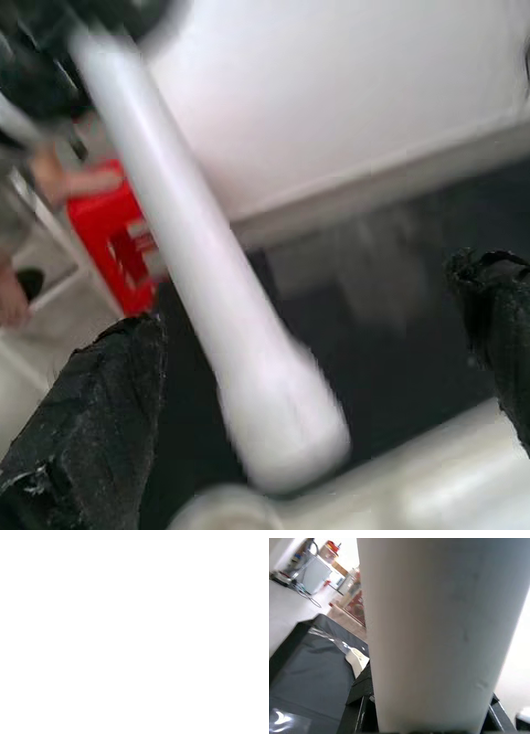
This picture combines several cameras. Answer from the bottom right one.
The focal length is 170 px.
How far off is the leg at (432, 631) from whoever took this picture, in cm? 4.0 centimetres
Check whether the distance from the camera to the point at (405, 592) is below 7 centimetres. yes
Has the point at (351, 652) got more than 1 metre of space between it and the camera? no
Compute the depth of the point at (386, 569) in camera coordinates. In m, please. 0.039 metres
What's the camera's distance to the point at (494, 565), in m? 0.035 metres
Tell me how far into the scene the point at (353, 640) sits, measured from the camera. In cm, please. 74.6 centimetres
